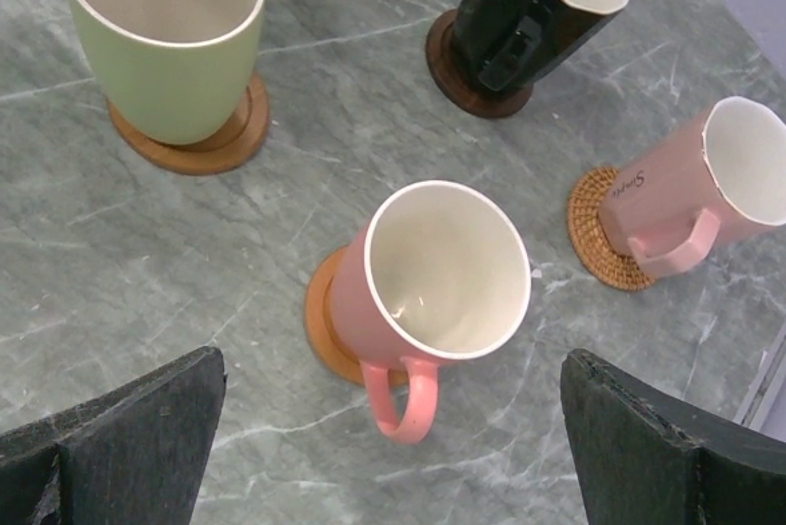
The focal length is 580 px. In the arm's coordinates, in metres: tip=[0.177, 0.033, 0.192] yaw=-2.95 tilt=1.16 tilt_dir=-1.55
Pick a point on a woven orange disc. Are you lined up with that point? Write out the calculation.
Woven orange disc: at (613, 267)
Going straight down, the gripper lands at: (282, 408)
Gap right in the picture ≈ 0.234 m
Gap up in the picture ≈ 0.105 m
Picture right, in the arm's axes = (cos(yaw), sin(yaw)) = (cos(-2.95), sin(-2.95)) = (-0.982, -0.190)
Picture up, in the arm's axes = (-sin(yaw), cos(yaw)) = (0.190, -0.982)
Move = gap right · picture right + gap up · picture up = 0.234 · (-0.982, -0.190) + 0.105 · (0.190, -0.982) = (-0.210, -0.148) m
Goal = tip + move = (0.177, 0.033) + (-0.210, -0.148) = (-0.033, -0.115) m
Distance to move = √((-0.210)² + (-0.148)²) = 0.257 m
Lined up (within 0.02 m)? 0.257 ≥ 0.02, so no
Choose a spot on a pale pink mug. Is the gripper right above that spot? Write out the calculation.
Pale pink mug: at (707, 191)
Going straight down, the gripper lands at: (282, 408)
Gap right in the picture ≈ 0.215 m
Gap up in the picture ≈ 0.118 m
Picture right, in the arm's axes = (cos(yaw), sin(yaw)) = (cos(-2.95), sin(-2.95)) = (-0.982, -0.190)
Picture up, in the arm's axes = (-sin(yaw), cos(yaw)) = (0.190, -0.982)
Move = gap right · picture right + gap up · picture up = 0.215 · (-0.982, -0.190) + 0.118 · (0.190, -0.982) = (-0.189, -0.157) m
Goal = tip + move = (0.177, 0.033) + (-0.189, -0.157) = (-0.012, -0.124) m
Distance to move = √((-0.189)² + (-0.157)²) = 0.246 m
Lined up (within 0.02 m)? 0.246 ≥ 0.02, so no
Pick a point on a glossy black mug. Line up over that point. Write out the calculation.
Glossy black mug: at (530, 15)
Going straight down, the gripper lands at: (282, 408)
Gap right in the picture ≈ 0.113 m
Gap up in the picture ≈ 0.215 m
Picture right, in the arm's axes = (cos(yaw), sin(yaw)) = (cos(-2.95), sin(-2.95)) = (-0.982, -0.190)
Picture up, in the arm's axes = (-sin(yaw), cos(yaw)) = (0.190, -0.982)
Move = gap right · picture right + gap up · picture up = 0.113 · (-0.982, -0.190) + 0.215 · (0.190, -0.982) = (-0.070, -0.233) m
Goal = tip + move = (0.177, 0.033) + (-0.070, -0.233) = (0.107, -0.200) m
Distance to move = √((-0.070)² + (-0.233)²) = 0.243 m
Lined up to begin with (within 0.02 m)? 0.243 ≥ 0.02, so no
